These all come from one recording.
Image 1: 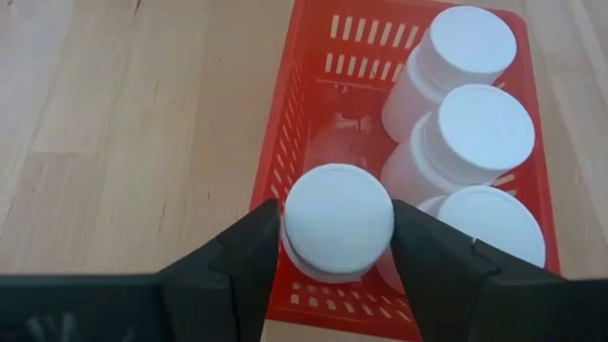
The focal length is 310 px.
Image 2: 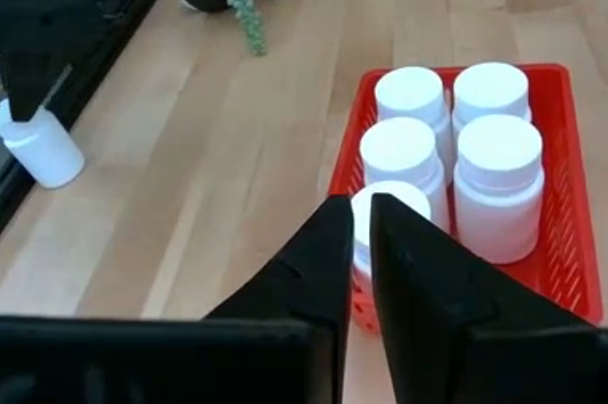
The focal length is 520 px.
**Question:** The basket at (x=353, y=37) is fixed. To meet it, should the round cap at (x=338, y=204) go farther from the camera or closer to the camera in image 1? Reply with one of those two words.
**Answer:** Farther.

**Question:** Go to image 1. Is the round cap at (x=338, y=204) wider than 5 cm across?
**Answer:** No.

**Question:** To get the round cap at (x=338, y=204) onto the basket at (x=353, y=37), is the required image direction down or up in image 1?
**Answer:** Up.

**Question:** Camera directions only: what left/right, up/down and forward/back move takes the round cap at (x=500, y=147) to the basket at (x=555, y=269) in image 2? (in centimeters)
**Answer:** Right 3.2 cm, down 5.8 cm and forward 1.5 cm.

